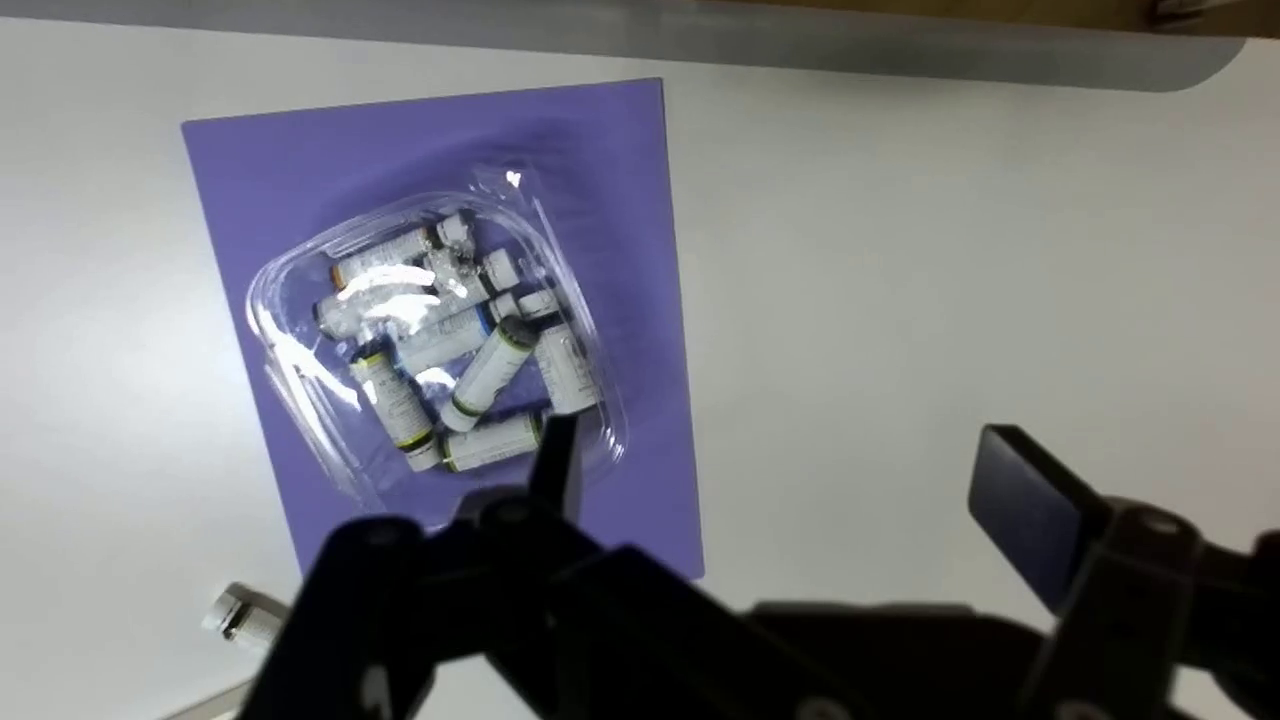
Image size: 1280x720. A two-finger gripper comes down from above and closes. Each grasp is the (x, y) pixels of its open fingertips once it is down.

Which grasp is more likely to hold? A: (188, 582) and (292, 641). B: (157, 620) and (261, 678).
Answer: A

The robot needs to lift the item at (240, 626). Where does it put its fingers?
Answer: [[194, 610], [289, 614]]

